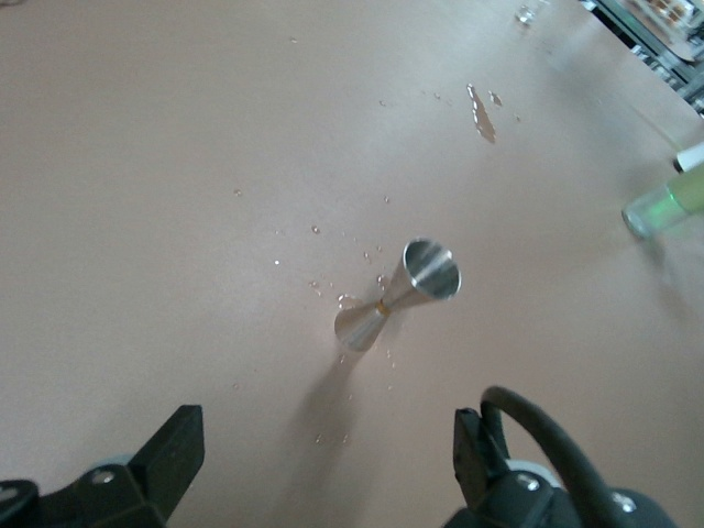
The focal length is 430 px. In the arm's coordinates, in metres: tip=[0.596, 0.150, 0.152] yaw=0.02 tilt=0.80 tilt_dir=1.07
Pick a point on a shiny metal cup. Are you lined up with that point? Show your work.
Shiny metal cup: pixel (426, 275)
Where the gripper would land, going straight down: (234, 479)
Offset right in the image ≈ 0.097 m
Offset up in the image ≈ 0.126 m
Image right, in the arm's axes = (cos(yaw), sin(yaw)) = (cos(0.02), sin(0.02)) = (1.000, 0.020)
Image up, in the arm's axes = (-sin(yaw), cos(yaw)) = (-0.020, 1.000)
Move = offset right × image right + offset up × image up = 0.097 × (1.000, 0.020) + 0.126 × (-0.020, 1.000) = (0.094, 0.128) m
New position = tip + move = (0.596, 0.150) + (0.094, 0.128) = (0.690, 0.278) m
Length of the move = √(0.094² + 0.128²) = 0.159 m
Lined up (within 0.02 m)? 0.159 ≥ 0.02, so no
